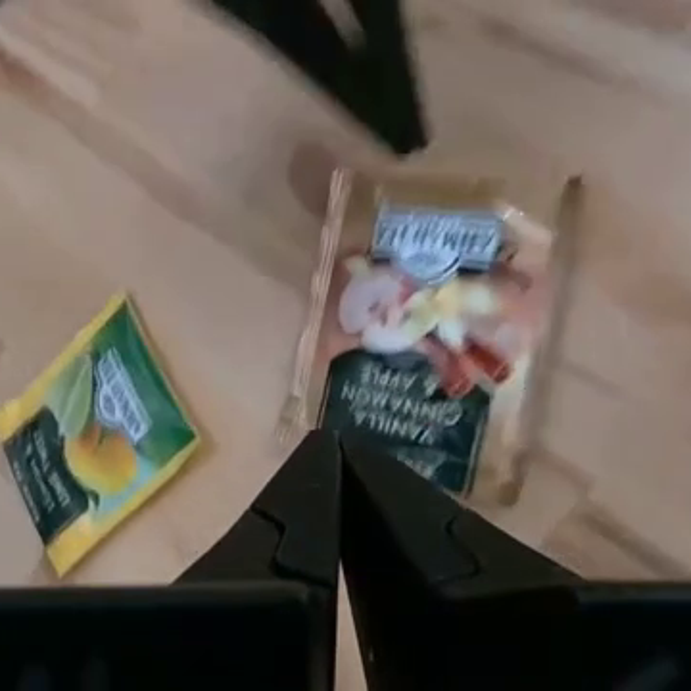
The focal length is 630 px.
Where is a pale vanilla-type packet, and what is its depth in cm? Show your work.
Position in the image: (434, 304)
Opposite edges: (312, 303), (545, 352)
Size in pixels = sqrt((545 - 312)**2 + (352 - 303)**2) = 238 px
Physical size ~ 6.1 cm
Depth = focal length * physical size / size in pixels = 630 * 6.1 / 238 = 16.1 cm
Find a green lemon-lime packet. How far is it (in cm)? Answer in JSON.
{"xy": [96, 434], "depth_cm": 20.7}
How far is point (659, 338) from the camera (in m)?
0.130
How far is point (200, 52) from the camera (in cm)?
20.6
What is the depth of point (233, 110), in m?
0.196
